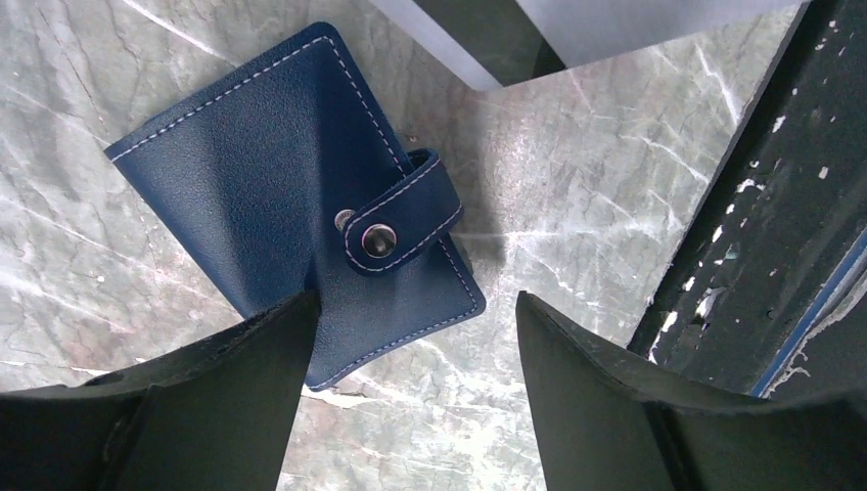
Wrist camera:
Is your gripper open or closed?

Your gripper is open, with a clear gap between its two fingers.

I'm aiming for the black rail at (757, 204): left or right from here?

right

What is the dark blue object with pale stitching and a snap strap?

A wallet or card holder

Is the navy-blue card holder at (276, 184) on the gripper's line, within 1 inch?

no

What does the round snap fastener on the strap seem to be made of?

It seems to be made of shiny metal.

